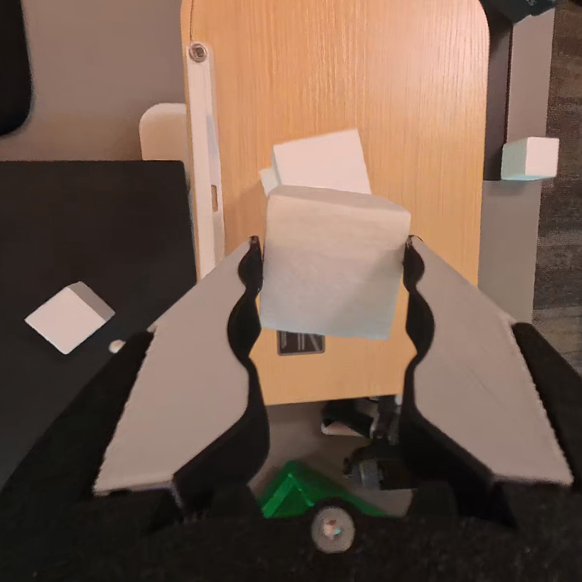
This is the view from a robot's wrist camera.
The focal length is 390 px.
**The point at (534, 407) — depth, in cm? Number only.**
6.8

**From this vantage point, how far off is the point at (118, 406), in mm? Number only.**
78

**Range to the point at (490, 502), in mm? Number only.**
60

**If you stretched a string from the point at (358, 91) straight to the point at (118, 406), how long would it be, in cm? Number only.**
29.2

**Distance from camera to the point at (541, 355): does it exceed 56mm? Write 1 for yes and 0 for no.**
1

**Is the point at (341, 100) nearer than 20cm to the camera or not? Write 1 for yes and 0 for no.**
0

